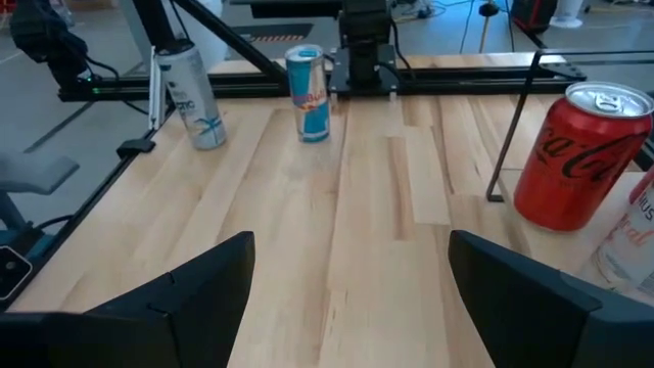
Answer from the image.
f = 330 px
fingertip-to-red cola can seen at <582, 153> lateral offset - 184 millimeters right.
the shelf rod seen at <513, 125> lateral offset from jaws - 184 millimeters right.
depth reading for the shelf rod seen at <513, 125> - 341 millimeters.
